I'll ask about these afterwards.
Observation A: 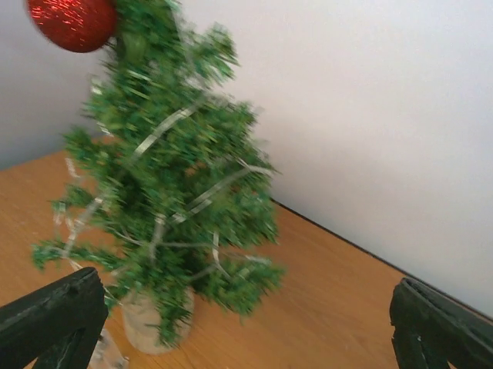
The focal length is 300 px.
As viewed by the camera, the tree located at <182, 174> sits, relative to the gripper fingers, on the left.
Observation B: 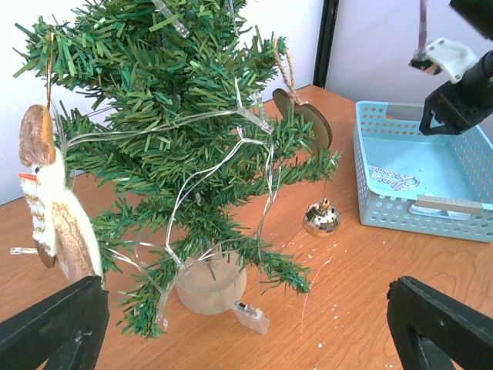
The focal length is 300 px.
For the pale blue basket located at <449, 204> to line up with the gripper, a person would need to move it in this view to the left.
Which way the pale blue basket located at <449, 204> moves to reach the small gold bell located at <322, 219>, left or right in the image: left.
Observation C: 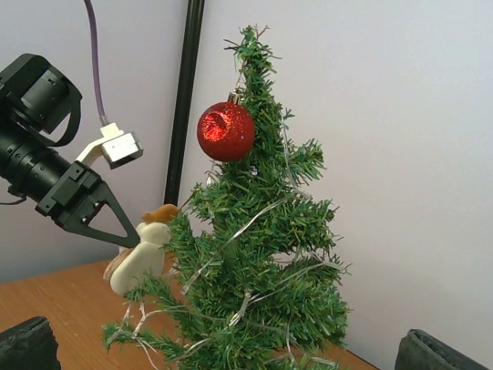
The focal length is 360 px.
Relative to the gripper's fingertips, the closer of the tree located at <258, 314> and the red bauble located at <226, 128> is the red bauble.
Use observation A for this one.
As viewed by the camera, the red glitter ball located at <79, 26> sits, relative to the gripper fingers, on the left.
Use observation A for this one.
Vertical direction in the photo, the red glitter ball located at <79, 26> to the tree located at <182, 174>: down.
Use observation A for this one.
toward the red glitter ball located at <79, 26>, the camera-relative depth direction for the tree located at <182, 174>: closer
